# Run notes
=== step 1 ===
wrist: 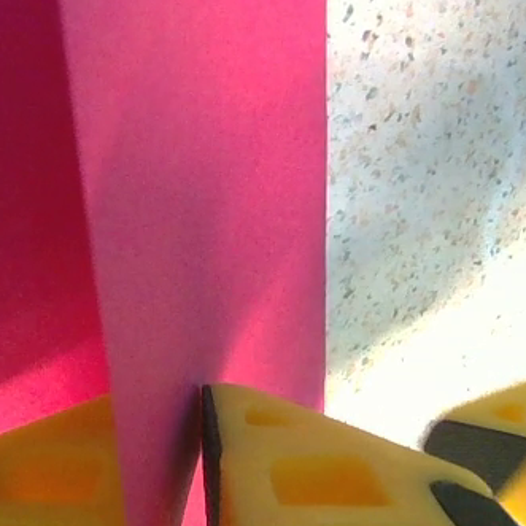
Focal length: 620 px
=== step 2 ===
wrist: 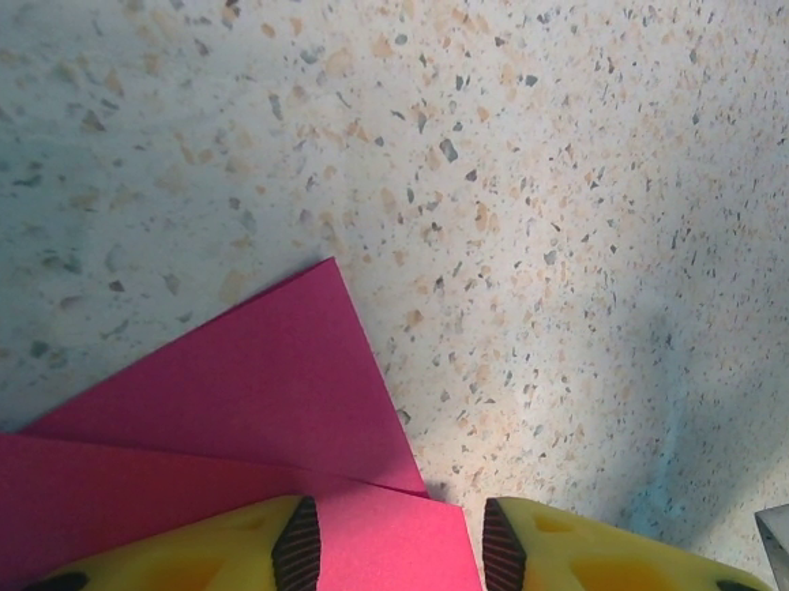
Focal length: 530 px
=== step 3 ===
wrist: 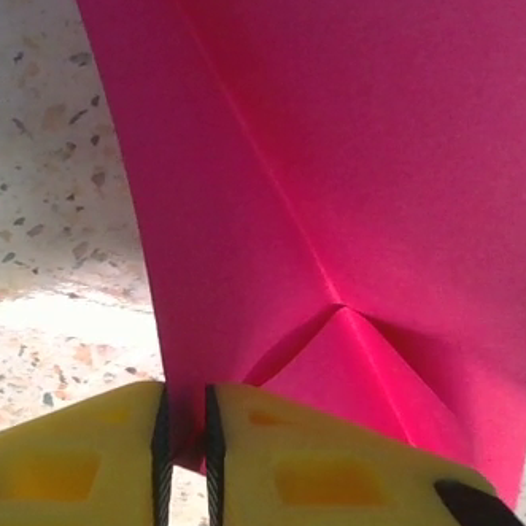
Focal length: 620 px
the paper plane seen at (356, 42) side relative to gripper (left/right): right
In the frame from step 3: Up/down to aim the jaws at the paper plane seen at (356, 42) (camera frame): up
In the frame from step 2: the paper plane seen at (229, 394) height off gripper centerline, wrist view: up 1 in
